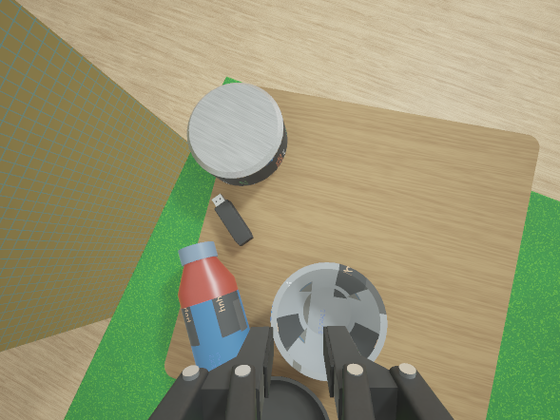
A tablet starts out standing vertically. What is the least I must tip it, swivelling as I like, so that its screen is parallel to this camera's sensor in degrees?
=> 77°
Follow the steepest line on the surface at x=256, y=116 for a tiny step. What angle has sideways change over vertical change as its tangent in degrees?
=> 90°
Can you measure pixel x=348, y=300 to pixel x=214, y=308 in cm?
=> 10.9cm
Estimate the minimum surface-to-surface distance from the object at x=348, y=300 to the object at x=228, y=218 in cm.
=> 5.7cm
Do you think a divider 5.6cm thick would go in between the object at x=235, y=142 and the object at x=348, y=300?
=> yes
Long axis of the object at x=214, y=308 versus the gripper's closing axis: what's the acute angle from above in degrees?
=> 73°
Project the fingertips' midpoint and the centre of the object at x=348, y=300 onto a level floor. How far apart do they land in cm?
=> 2.1cm
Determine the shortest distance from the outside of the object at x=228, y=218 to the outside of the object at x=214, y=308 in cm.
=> 1.6cm
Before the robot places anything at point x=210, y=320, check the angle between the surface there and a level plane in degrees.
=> 14°
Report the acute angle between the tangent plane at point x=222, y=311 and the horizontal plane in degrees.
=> 40°
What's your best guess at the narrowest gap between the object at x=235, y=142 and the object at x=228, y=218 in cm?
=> 1.1cm
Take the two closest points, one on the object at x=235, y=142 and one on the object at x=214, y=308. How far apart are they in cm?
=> 5.4cm
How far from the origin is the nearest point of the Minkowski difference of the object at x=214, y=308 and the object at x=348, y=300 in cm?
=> 2.5cm
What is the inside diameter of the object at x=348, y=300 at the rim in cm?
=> 7.7cm
